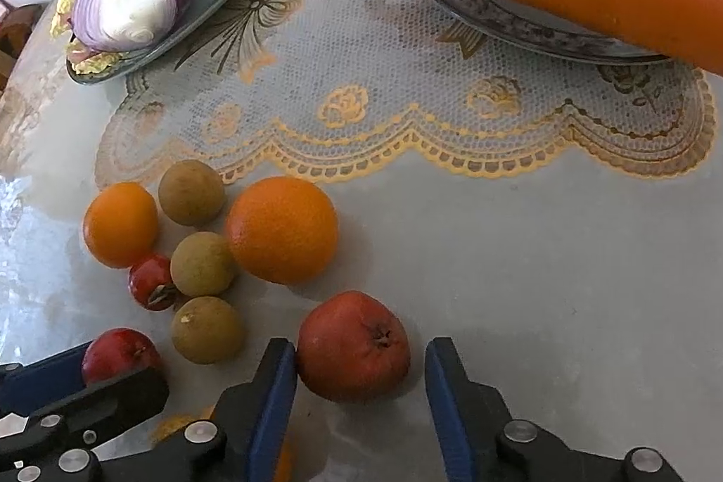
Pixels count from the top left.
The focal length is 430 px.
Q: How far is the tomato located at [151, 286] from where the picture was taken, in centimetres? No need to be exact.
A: 15 cm
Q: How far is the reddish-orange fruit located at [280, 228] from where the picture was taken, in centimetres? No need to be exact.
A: 12 cm
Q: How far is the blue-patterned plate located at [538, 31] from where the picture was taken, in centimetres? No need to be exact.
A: 14 cm
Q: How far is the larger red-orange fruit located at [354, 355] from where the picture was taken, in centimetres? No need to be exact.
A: 11 cm
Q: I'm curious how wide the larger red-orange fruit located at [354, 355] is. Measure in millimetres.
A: 31 mm
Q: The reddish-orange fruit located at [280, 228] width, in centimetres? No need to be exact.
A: 4 cm
